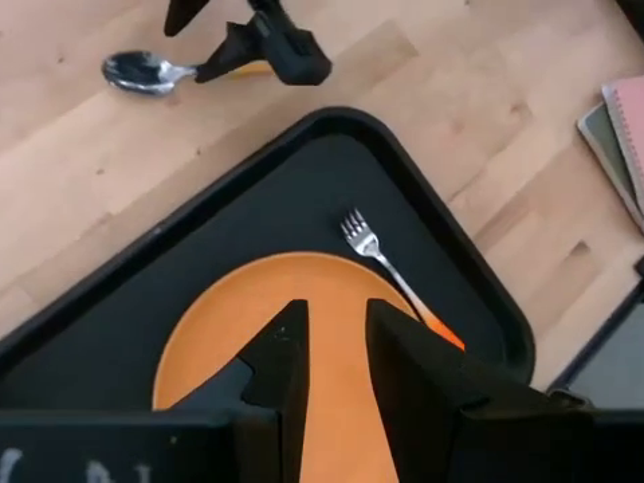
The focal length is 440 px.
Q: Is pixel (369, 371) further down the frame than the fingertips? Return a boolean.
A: true
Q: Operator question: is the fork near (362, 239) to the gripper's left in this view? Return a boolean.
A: false
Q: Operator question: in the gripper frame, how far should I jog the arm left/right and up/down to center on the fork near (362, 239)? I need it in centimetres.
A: right 5.4 and down 8.4
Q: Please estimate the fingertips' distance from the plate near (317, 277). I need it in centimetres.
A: 28.4
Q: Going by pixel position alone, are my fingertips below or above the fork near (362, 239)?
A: below
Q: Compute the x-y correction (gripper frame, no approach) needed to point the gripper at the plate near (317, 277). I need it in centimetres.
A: right 0.8 and down 10.6
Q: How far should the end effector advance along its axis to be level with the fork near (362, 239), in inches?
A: 12.0
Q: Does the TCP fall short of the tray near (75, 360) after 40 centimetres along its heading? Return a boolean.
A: false
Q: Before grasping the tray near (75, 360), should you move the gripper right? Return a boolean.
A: false
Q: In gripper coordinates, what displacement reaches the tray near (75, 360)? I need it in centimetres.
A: left 19.0, down 15.2 and forward 20.1
